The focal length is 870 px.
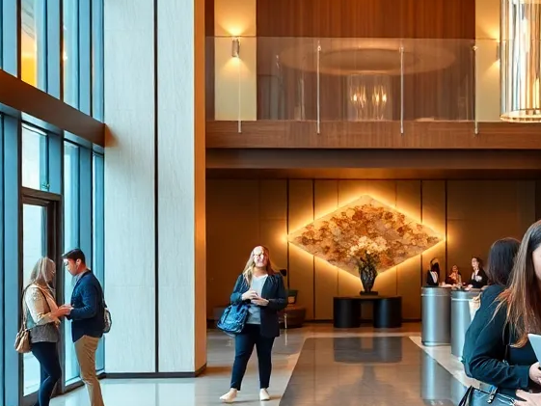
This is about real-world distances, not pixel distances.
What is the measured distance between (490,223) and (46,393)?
575 inches

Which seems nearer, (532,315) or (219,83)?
(532,315)

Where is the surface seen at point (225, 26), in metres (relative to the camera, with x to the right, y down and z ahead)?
(-0.94, -3.80, 19.43)

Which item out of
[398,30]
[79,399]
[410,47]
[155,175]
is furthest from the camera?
[398,30]

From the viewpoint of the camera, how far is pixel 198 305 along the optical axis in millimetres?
11955

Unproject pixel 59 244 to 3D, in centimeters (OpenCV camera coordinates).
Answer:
(-246, 50, 1068)

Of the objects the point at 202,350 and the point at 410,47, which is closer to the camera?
the point at 202,350

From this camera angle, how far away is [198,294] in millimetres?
11932

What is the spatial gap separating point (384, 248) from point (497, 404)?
17.0 metres

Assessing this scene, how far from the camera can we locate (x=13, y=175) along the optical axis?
926cm

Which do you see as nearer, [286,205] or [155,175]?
[155,175]

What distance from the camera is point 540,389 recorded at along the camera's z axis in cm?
320

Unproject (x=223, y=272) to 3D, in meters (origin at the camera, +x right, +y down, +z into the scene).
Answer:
(-1.10, 1.66, 21.01)

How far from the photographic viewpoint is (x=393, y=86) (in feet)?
51.1

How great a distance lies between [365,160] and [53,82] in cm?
669

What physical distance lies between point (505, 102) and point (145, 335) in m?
5.71

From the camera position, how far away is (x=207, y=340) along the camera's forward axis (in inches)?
678

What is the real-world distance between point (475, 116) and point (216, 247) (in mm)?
7955

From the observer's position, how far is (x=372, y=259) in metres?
19.8

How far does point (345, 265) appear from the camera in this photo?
20.8 metres

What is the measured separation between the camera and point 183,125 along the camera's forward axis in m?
11.8

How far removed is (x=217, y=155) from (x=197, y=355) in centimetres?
507

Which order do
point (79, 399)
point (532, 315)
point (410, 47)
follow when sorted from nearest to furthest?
point (532, 315) → point (79, 399) → point (410, 47)
